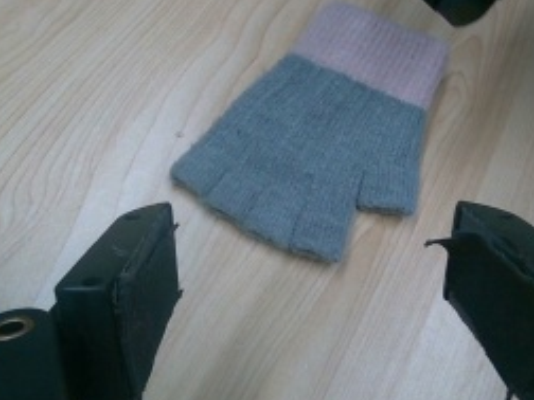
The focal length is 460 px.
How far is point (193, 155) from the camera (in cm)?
23.0
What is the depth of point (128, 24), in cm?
26.9
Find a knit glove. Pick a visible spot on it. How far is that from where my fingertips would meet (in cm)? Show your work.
Where the fingertips would meet: at (302, 223), depth ≈ 10.8 cm
Knit glove: at (308, 153), depth ≈ 23.5 cm
Forward = object depth − fingertip depth = 23.5 − 10.8 = 12.7 cm
Right of the fingertips ≈ 0.9 cm
Down from the fingertips ≈ -4.2 cm
Distance = √(forward² + right² + down²) = √(12.7² + 0.9² + (-4.2)²) = 13.4 cm
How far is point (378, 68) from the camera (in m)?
0.26
